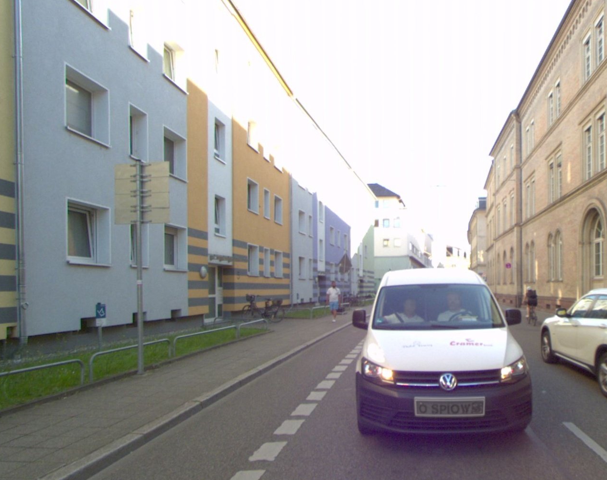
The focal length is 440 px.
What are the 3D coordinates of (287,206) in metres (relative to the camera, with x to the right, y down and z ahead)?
(-0.53, -1.74, 24.68)

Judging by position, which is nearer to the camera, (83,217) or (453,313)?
(453,313)

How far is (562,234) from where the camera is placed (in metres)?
19.8

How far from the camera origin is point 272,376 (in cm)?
849

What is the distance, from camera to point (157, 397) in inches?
268

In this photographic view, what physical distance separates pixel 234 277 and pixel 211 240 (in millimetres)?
2147

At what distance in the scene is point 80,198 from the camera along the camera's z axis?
35.4 ft

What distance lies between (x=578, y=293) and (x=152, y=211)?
57.5ft

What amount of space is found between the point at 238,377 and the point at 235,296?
32.3ft

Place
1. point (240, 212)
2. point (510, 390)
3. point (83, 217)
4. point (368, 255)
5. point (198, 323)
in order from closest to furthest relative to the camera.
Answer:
point (510, 390), point (83, 217), point (198, 323), point (240, 212), point (368, 255)

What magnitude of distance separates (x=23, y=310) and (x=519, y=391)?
8990mm

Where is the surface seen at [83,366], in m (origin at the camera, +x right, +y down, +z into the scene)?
(-3.74, 2.30, 8.59)

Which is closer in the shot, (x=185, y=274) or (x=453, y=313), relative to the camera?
(x=453, y=313)

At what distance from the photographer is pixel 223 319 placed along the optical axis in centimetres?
1781

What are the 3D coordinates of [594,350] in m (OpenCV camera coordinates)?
(4.18, 1.57, 5.40)

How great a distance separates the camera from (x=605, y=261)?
14.5 metres

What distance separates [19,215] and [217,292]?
8728 mm

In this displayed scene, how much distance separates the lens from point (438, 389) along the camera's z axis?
3518mm

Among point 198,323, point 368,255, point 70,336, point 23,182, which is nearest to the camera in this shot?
point 23,182

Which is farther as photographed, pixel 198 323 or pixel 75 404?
pixel 198 323

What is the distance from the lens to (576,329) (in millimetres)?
6136

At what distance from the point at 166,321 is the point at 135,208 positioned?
6.26 meters

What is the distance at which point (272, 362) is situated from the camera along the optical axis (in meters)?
9.56
